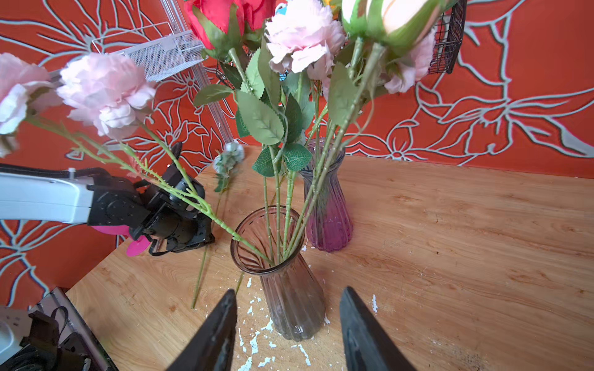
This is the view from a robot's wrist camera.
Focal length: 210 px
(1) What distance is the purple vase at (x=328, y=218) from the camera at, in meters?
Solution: Approximately 0.418 m.
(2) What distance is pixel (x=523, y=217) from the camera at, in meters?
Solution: Approximately 0.424 m.
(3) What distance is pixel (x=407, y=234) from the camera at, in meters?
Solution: Approximately 0.455 m.
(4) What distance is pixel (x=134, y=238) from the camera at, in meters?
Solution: Approximately 0.383 m.
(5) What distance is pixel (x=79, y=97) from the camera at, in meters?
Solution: Approximately 0.183 m.
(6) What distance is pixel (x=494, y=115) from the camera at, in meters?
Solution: Approximately 0.492 m.
